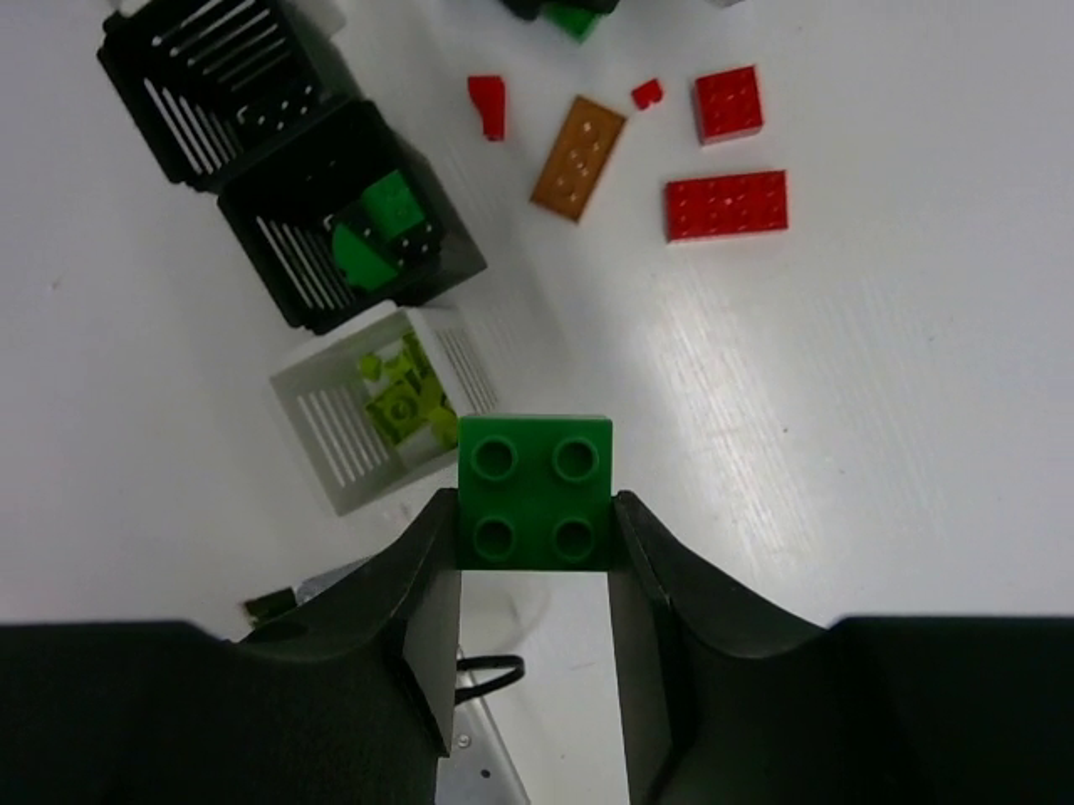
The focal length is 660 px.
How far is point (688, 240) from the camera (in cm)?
37.2
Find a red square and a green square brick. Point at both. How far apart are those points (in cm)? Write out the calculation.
Red square: pixel (729, 113), depth ≈ 34.9 cm
Green square brick: pixel (534, 473), depth ≈ 13.7 cm
Gap across the image ≈ 19.7 cm
Depth gap = 34.9 - 13.7 = 21.2 cm
Straight-line distance = sqrt(gap across the image^2 + depth gap^2) = sqrt(19.7^2 + 21.2^2) = 28.9 cm
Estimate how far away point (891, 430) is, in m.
0.379
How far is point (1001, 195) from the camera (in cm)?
35.6
